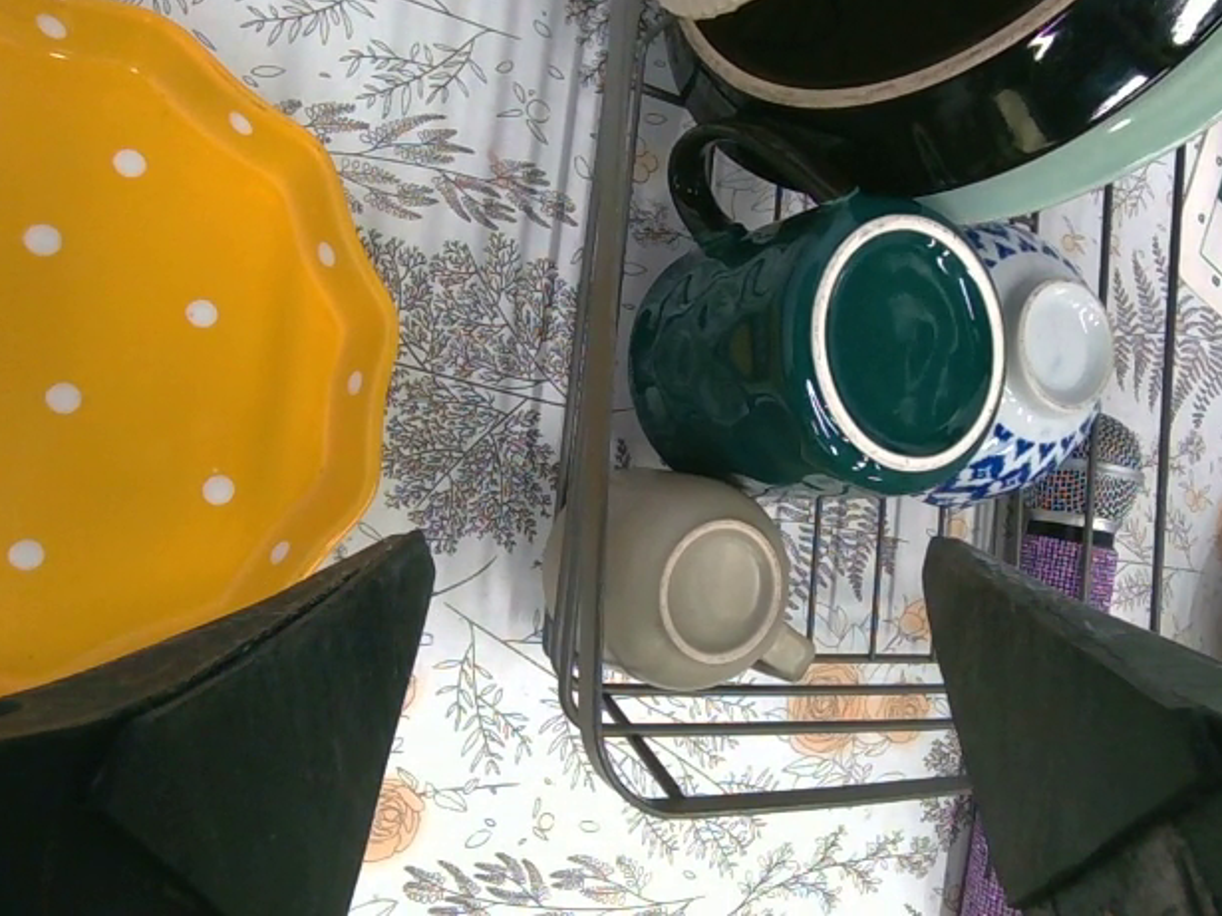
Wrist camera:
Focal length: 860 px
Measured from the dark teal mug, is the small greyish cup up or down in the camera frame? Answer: Down
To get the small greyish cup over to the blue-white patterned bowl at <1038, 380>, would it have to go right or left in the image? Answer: Right
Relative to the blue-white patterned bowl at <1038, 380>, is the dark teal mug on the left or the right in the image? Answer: Left
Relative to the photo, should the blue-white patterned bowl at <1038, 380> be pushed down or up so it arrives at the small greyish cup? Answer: Down
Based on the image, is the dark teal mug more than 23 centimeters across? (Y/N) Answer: N
